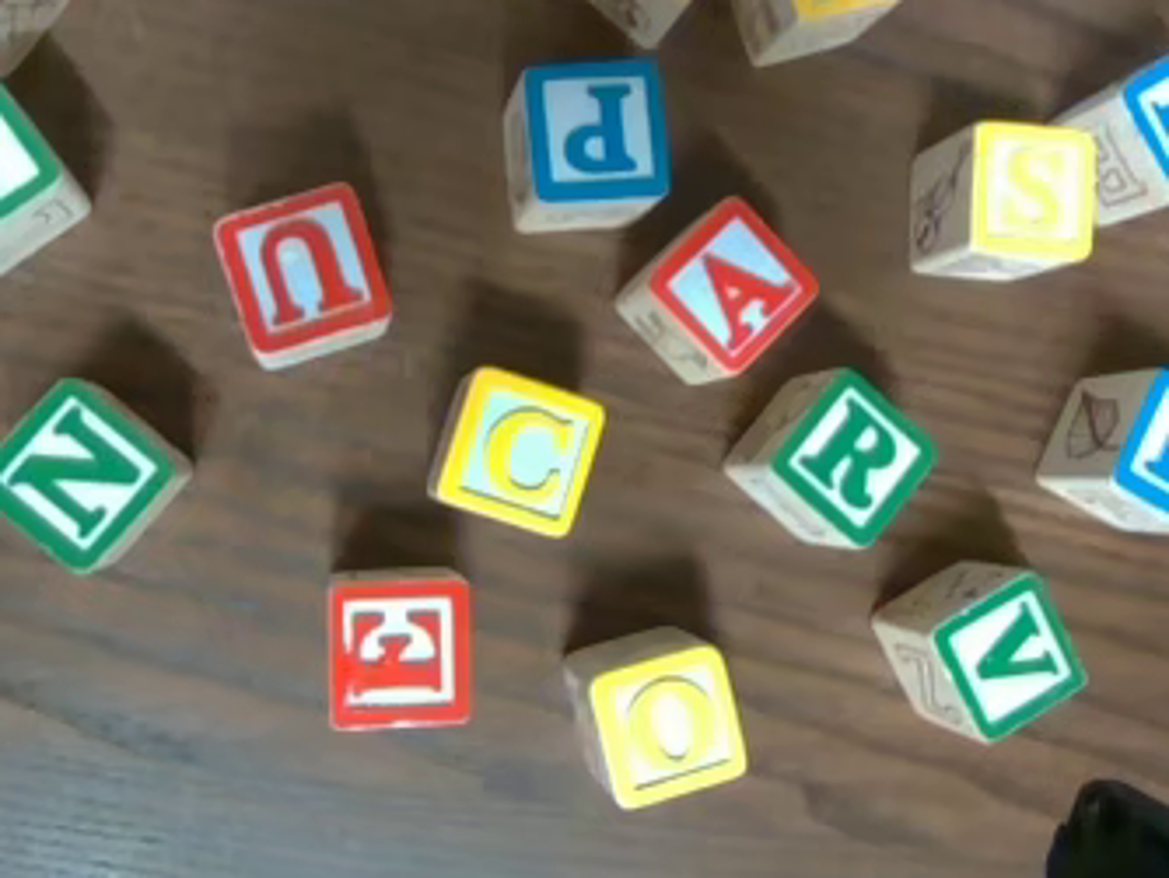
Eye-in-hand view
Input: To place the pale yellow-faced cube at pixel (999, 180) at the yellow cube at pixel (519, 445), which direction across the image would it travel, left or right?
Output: left
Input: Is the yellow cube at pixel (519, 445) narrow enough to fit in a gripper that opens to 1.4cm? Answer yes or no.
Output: No
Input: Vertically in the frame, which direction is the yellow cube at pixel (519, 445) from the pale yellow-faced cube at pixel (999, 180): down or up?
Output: down
